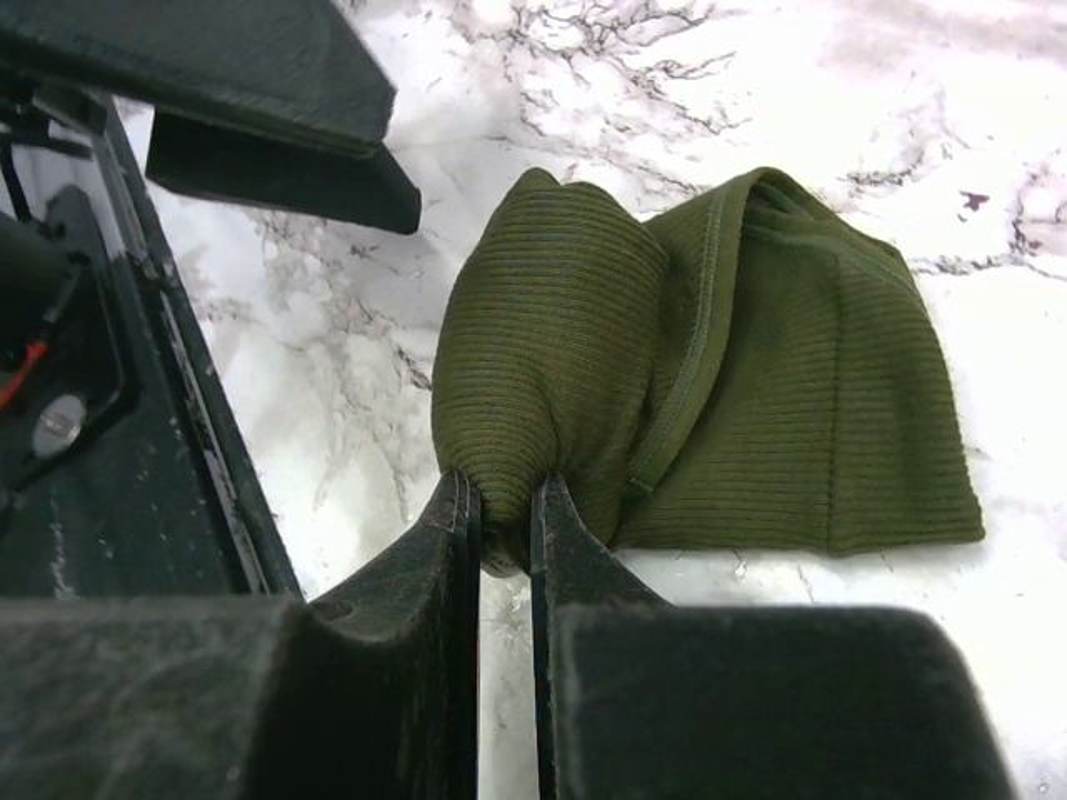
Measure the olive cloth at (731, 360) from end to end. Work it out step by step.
True span ≈ 10.6 cm
Opposite edges: (435, 376), (939, 349)
Span in the image = √((939 - 435)² + (376 - 349)²) = 505 px
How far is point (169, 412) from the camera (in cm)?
26.2
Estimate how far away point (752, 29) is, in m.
0.219
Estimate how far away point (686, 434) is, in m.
0.150
